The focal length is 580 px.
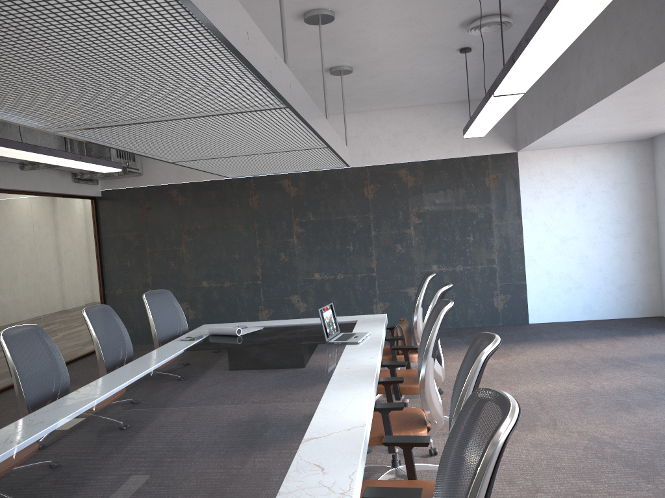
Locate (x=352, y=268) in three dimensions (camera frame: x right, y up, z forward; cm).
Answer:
(31, -30, 881)

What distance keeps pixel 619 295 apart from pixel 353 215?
4.05 meters

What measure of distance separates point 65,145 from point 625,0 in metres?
5.84

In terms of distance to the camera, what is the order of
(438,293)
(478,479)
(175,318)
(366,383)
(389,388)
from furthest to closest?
(175,318) → (438,293) → (389,388) → (366,383) → (478,479)

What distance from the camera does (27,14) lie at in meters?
1.62

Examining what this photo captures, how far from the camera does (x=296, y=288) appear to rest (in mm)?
8930

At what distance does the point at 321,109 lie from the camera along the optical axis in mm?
8236

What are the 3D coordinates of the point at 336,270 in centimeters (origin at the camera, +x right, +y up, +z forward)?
(5, -33, 885)

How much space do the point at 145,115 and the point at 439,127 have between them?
621 cm

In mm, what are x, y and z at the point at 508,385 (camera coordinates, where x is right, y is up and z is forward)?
(1696, -1315, 5540)

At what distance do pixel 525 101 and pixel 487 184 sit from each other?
1344mm

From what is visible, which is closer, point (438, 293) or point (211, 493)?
point (211, 493)

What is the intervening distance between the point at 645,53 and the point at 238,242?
635 centimetres

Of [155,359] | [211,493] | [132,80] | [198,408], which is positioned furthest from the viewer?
[155,359]

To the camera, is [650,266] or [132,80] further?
[650,266]

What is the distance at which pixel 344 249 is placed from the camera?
8810 millimetres

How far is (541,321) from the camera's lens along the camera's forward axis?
335 inches

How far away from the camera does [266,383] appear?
11.3ft

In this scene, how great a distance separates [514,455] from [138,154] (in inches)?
134

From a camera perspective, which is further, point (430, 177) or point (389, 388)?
point (430, 177)

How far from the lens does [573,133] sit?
6.84 m

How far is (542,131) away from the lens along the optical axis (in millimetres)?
6908

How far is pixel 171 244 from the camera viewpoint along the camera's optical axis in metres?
9.14
